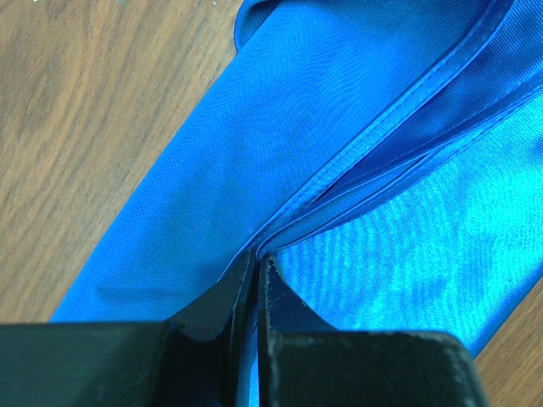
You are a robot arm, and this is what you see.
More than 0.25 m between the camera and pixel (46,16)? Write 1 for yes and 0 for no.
0
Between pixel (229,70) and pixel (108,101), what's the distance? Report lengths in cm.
My estimate is 5.6 cm.
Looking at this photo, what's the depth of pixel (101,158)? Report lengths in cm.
Pixel (101,158) sits about 14.7 cm away.
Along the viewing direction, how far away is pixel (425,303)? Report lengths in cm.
Close to 14.7 cm.
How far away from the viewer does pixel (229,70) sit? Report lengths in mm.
Estimated at 134 mm.
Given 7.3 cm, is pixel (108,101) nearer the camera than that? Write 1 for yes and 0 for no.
0
